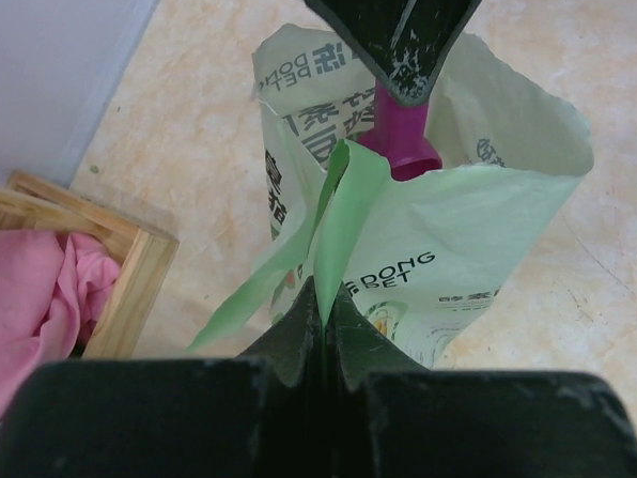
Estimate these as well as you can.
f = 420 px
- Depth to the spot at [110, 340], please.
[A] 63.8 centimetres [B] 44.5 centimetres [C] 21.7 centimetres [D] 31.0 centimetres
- B
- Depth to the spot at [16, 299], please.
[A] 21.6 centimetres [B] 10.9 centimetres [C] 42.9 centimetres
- C
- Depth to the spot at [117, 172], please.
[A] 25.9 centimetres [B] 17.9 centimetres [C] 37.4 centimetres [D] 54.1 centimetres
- D
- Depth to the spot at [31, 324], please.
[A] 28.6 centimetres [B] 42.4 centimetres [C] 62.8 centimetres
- B
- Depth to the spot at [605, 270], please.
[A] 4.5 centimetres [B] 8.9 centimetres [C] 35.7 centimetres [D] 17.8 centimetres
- C
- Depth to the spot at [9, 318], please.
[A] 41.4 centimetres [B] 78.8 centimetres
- A
